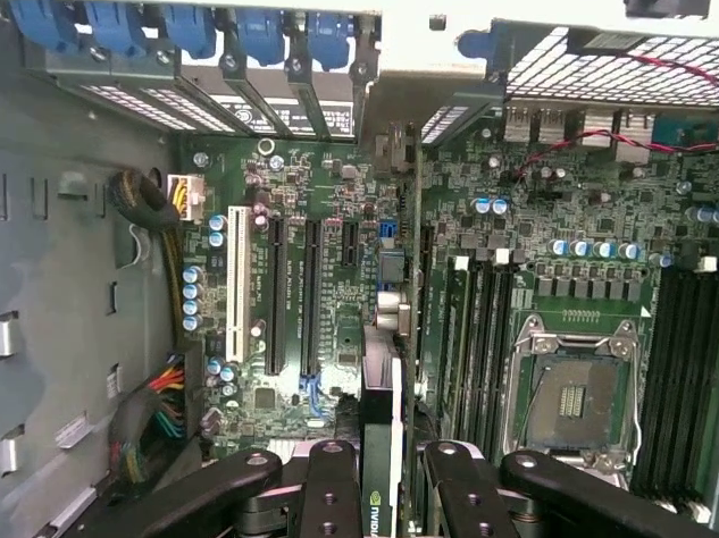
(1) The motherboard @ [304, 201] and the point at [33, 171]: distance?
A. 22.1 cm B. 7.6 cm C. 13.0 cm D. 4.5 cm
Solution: C
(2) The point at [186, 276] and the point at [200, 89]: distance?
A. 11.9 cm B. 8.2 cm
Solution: A
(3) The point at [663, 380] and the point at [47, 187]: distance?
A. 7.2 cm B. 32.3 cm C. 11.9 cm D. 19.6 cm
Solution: B
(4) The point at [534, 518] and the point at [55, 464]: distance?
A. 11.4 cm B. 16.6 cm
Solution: B
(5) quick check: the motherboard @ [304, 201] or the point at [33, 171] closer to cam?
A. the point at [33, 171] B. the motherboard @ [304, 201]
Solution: A
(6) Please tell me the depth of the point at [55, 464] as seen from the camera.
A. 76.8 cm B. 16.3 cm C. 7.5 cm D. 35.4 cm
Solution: B
